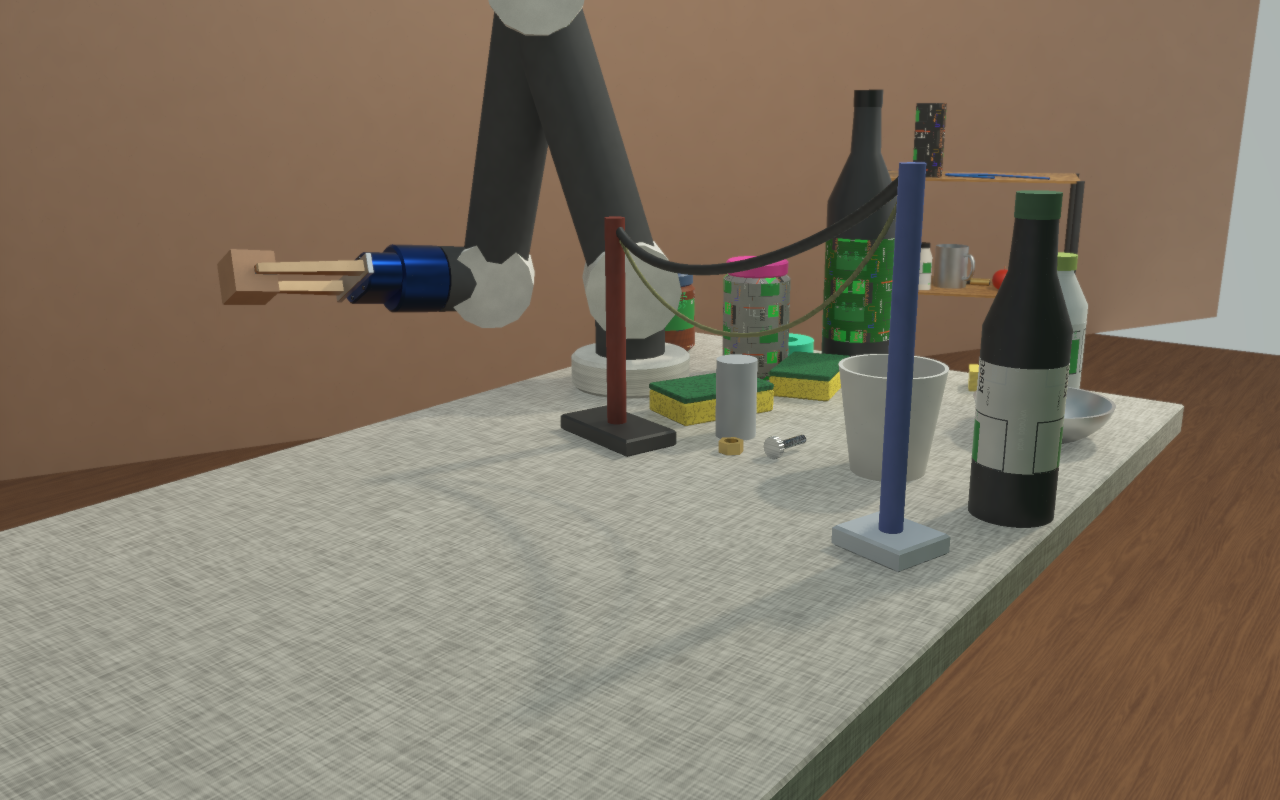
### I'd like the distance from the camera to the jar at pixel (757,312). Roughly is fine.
about 1.15 m

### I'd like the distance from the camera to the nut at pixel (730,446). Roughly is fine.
about 0.93 m

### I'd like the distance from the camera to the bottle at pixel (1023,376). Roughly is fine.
about 0.74 m

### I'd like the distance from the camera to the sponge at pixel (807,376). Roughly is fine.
about 1.09 m

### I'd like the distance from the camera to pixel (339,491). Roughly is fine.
about 0.85 m

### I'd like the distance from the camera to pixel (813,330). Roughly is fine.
about 4.57 m

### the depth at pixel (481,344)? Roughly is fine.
about 3.93 m

